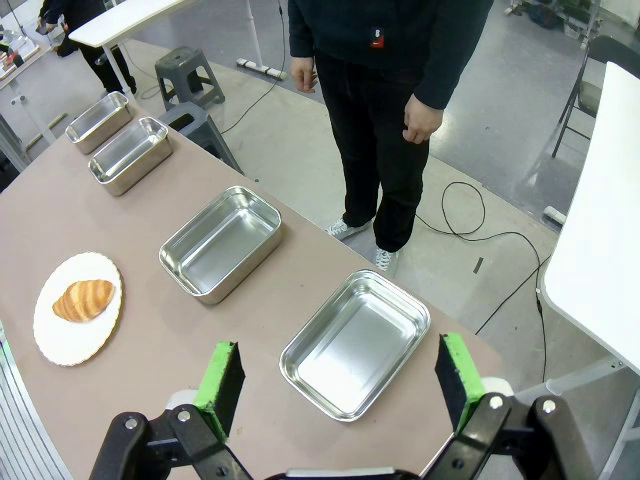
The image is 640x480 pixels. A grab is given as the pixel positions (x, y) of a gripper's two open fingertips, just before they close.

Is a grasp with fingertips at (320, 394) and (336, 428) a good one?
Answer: No

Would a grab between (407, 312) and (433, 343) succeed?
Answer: No

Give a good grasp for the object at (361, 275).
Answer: [[381, 364], [407, 379]]

